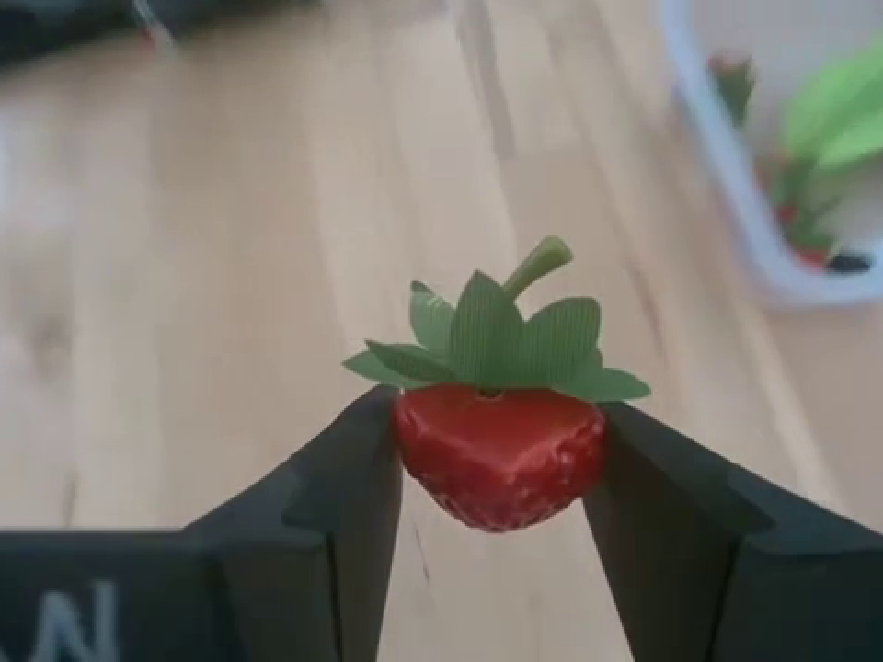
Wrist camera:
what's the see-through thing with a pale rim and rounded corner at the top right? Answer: a plastic container
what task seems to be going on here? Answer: picking up and moving toy food
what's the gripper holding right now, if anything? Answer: it's holding a red toy strawberry with green leaves and a stem.
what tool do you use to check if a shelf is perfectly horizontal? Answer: a spirit level
